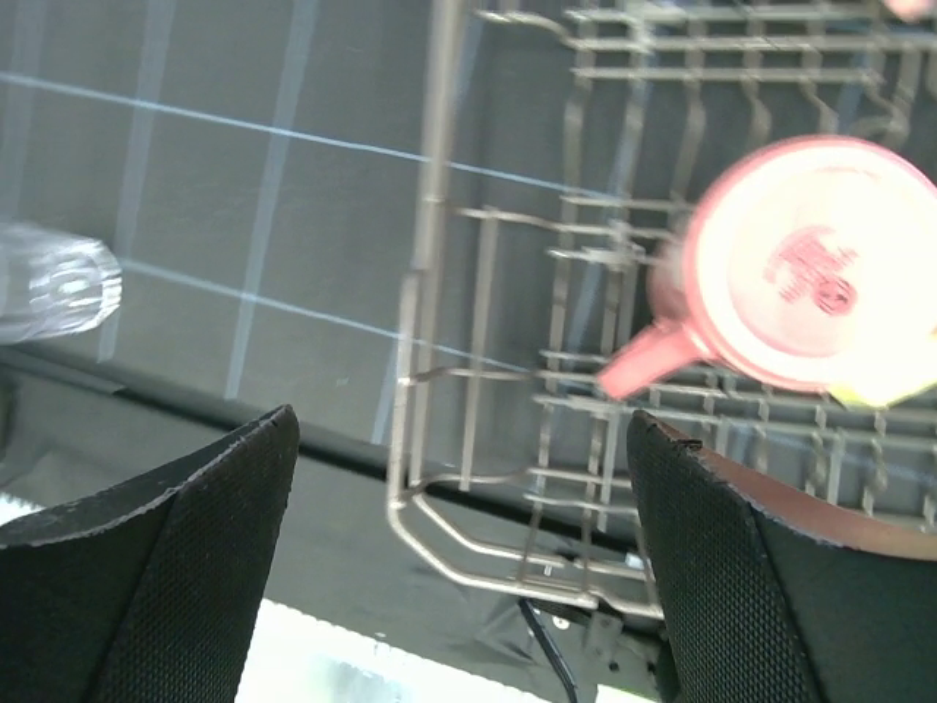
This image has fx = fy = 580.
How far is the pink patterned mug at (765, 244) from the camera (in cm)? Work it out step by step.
True size: about 7.9 cm
Opposite edges: (762, 150), (770, 384)
Size in the image = sqrt((770 - 762)^2 + (384 - 150)^2) = 234 px
Distance from the camera = focal length * true size / size in the image = 580 * 7.9 / 234 = 19.6 cm
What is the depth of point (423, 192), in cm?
34.6
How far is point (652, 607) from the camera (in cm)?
32.4
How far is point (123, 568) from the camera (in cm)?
7.4
